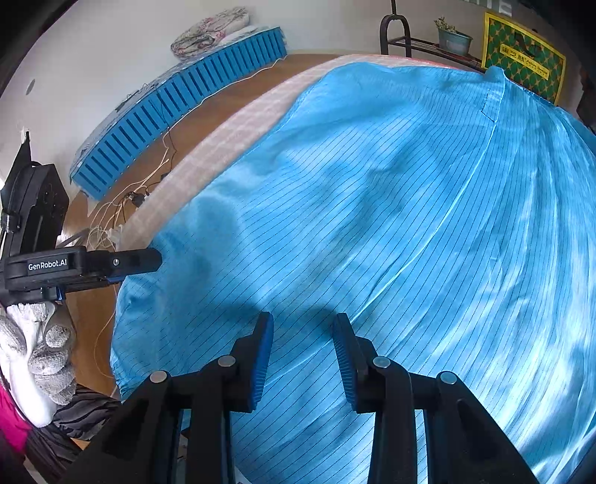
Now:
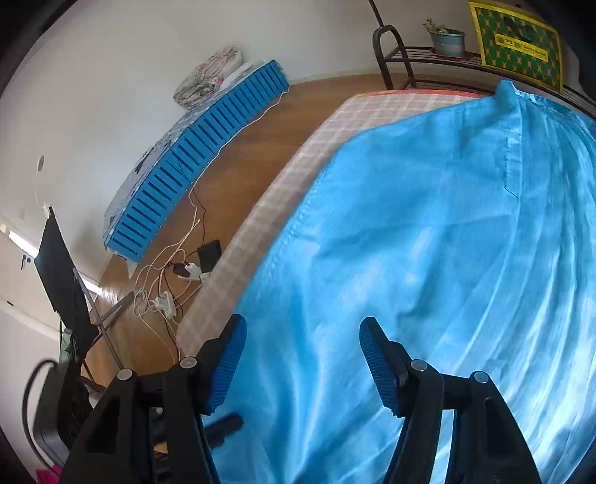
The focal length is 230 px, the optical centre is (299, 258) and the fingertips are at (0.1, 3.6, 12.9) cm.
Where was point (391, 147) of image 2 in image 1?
[378, 76]
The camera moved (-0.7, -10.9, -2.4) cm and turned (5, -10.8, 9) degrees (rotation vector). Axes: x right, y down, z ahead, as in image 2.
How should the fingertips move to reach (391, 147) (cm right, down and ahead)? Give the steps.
Same point in image 1: (378, 76)
Lens distortion: too large to triangulate
Estimated depth ~ 25.6 cm
Right of the camera ~ 11.9 cm
Down from the camera ~ -14.3 cm
Offset = (right, down, depth) - fingertips = (11.9, -14.3, 25.6) - (0.1, 3.6, 12.9) = (11.8, -17.9, 12.7) cm
If I closed now, would that point be between the fingertips? no
